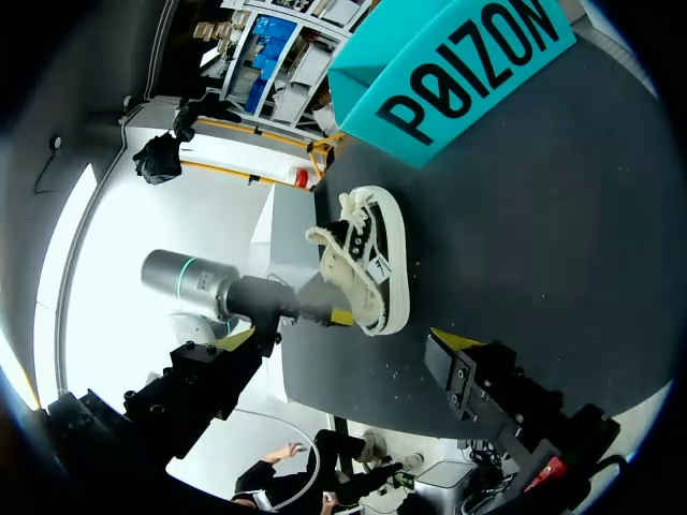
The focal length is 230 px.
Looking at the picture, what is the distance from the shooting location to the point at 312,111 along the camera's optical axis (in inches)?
85.20

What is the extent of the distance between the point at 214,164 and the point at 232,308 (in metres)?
2.268

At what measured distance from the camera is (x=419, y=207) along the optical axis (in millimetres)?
336

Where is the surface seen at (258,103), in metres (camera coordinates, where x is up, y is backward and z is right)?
(1.522, -1.799, -0.869)

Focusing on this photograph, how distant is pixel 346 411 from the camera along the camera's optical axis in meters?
0.406

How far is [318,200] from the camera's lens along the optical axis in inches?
27.71

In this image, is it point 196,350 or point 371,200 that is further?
point 371,200

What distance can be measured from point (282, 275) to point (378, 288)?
364 millimetres

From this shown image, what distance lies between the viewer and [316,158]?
91.09 inches

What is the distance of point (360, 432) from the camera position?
4.279 feet

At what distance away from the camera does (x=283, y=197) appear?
662 mm

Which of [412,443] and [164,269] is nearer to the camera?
[164,269]

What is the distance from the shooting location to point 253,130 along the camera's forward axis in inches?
70.91

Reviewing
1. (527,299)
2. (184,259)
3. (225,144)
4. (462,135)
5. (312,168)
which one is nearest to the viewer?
(527,299)

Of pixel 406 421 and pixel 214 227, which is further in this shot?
pixel 214 227

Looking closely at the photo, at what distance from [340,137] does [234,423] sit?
2753 mm

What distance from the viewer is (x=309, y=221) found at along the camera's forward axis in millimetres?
674

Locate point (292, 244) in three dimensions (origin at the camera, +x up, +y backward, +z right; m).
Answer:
(0.027, -0.599, -0.139)

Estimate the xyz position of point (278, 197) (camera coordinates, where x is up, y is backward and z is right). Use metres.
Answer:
(0.170, -0.649, -0.198)

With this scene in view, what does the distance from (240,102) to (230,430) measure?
332.8 cm

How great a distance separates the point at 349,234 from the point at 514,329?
0.836 feet

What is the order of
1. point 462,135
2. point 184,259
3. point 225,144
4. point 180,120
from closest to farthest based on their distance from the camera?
point 462,135 < point 184,259 < point 180,120 < point 225,144

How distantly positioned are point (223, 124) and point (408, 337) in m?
2.265
